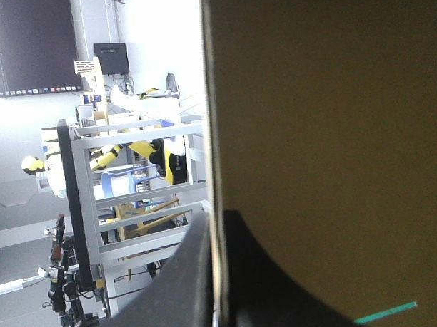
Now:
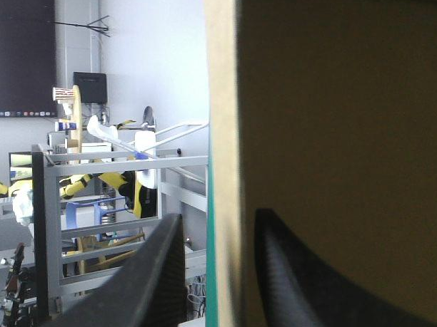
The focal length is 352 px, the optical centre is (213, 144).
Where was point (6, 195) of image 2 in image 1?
[43, 169]
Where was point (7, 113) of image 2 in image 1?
[35, 90]
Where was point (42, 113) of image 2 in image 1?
[68, 88]
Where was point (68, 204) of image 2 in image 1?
[103, 175]
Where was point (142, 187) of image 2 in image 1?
[171, 154]
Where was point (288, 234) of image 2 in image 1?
on the gripper
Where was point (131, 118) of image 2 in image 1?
[154, 86]
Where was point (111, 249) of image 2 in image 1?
[148, 215]
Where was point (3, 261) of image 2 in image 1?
[46, 232]
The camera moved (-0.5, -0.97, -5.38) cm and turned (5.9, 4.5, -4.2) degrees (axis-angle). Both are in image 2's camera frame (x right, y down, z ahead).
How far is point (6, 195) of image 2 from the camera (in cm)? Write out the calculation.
Match in image 1: (43, 169)
Lens distortion: small
With the camera's turn undone = (43, 169) rotated by (-5.9, -4.5, 4.2) degrees = (2, 193)
Shift in x = 2 - 6 = -4 px, too small to triangulate
Depth by eye ≈ 287.7 cm
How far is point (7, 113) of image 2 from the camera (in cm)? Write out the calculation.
Match in image 1: (35, 90)
Lens distortion: small
With the camera's turn undone = (35, 90) rotated by (-5.9, -4.5, 4.2) degrees = (5, 111)
Shift in x = 5 - 7 = -2 px, too small to triangulate
Depth by eye ≈ 489.4 cm
